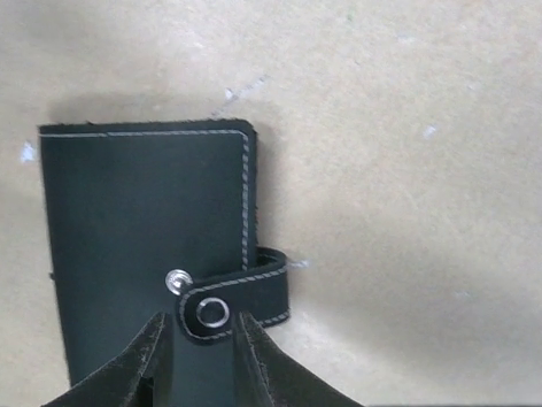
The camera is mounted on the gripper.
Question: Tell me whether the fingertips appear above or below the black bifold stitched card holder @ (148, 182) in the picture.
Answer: below

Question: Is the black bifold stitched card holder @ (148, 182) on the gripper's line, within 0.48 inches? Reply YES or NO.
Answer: NO

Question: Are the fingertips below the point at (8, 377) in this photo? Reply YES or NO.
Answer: NO

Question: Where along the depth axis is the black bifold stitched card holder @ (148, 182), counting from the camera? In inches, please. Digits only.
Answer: 6.2

